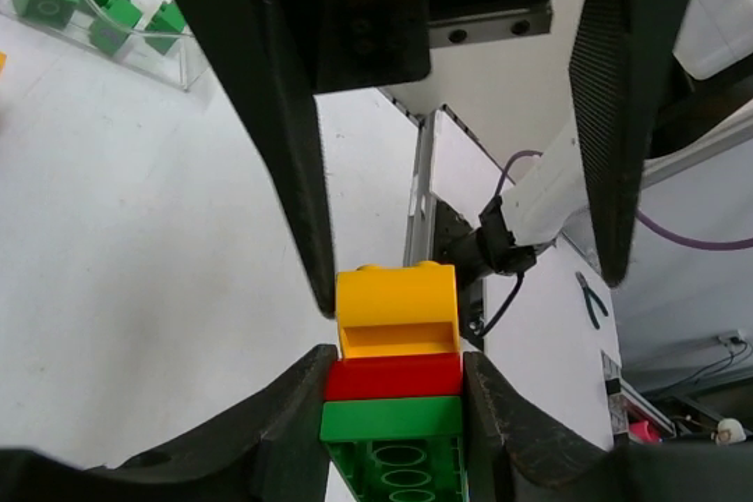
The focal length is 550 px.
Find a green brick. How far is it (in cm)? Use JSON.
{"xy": [105, 35], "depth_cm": 43.8}
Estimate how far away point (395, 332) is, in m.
0.145
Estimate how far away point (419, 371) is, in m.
0.129
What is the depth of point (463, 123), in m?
0.926
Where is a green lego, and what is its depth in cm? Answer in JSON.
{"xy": [396, 485], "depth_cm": 14.9}
